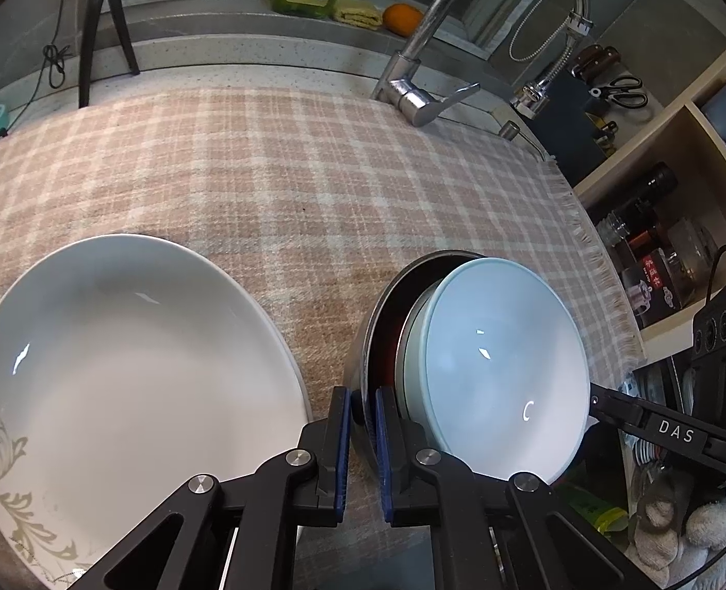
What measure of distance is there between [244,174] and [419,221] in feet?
0.503

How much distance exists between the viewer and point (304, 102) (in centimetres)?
29.3

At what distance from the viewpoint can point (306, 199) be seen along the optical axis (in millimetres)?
233

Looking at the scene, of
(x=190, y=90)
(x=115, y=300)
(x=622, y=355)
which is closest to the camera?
(x=115, y=300)

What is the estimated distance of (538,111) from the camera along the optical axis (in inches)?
13.91

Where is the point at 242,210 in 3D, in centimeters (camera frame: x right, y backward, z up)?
(-8.4, -20.6, 6.0)

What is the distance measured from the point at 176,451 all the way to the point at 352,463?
0.101 metres

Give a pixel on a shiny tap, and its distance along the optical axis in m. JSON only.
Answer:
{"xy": [420, 94], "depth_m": 0.318}

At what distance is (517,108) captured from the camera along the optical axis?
365mm

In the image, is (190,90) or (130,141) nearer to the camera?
(130,141)

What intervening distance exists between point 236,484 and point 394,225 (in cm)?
22.5

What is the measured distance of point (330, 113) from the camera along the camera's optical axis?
299 millimetres

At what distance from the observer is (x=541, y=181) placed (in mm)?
448

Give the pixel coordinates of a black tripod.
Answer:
(88, 43)

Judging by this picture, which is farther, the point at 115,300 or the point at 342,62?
the point at 342,62

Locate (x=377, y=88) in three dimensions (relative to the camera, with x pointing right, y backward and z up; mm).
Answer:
(18, -347, 267)

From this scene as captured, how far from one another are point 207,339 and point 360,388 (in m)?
0.080

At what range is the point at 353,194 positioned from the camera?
0.836ft

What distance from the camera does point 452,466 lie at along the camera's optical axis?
0.072 meters
